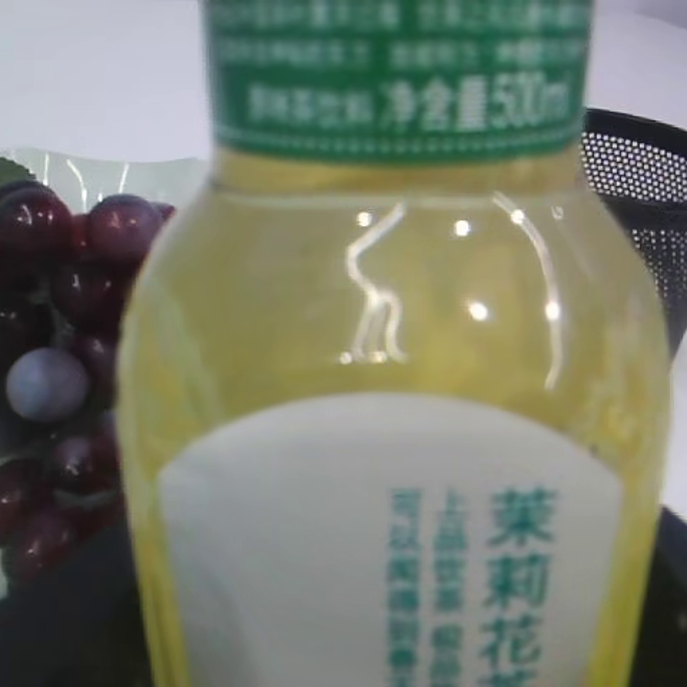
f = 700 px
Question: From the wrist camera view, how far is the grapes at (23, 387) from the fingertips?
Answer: About 3.9 in from the grapes at (23, 387).

